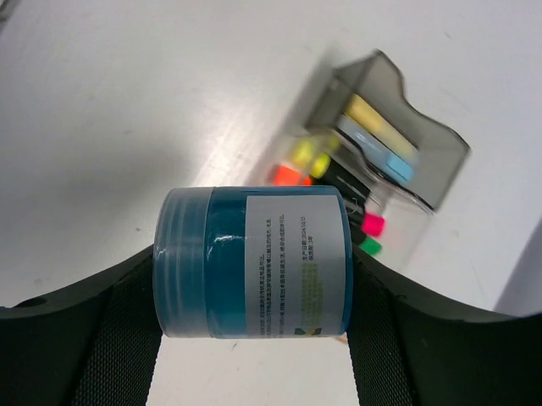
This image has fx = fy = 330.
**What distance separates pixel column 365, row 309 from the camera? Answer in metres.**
0.106m

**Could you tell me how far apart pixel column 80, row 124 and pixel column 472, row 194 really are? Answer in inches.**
19.0in

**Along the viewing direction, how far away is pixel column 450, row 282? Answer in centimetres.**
48.3cm

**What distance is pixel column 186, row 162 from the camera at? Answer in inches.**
11.8in

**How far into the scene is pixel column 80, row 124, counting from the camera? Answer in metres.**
0.260m

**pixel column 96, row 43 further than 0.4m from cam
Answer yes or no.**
no

